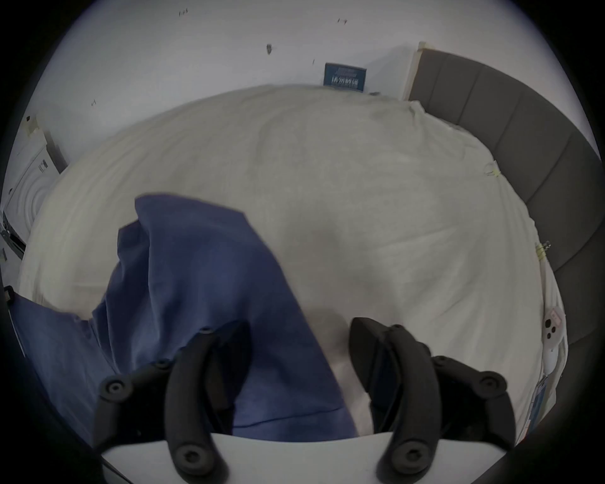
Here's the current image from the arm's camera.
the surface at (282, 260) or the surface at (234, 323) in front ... surface at (234, 323)
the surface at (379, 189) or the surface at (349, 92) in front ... surface at (379, 189)
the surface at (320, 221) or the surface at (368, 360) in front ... surface at (368, 360)
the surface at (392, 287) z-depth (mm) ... 121
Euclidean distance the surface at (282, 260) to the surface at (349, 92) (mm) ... 705
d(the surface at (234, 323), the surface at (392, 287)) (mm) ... 113
